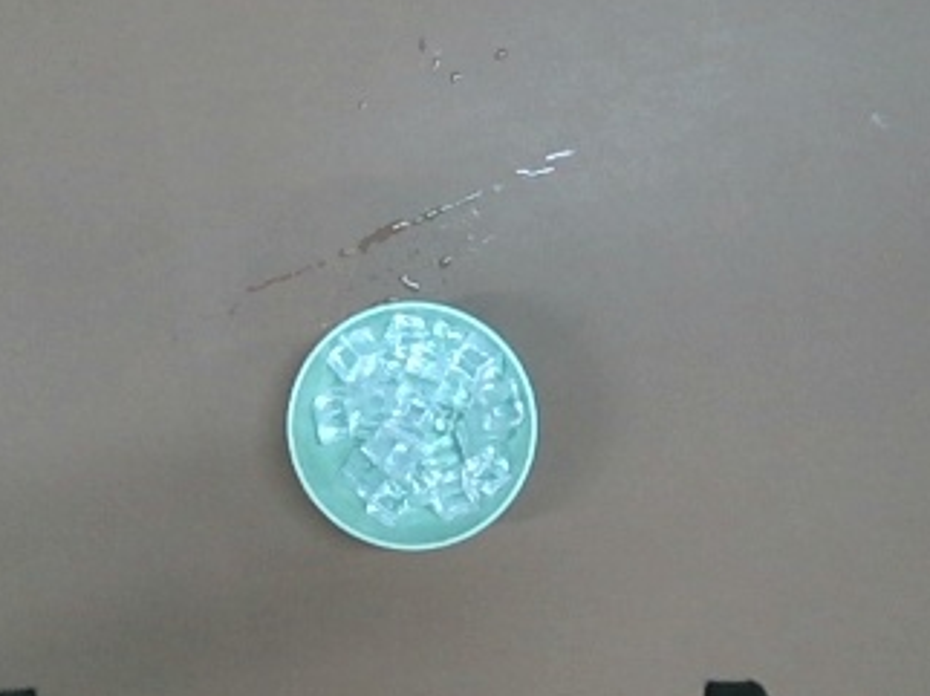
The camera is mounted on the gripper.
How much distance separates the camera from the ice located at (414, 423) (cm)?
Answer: ~61.7 centimeters
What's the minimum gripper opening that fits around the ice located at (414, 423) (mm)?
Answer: ~114 millimeters
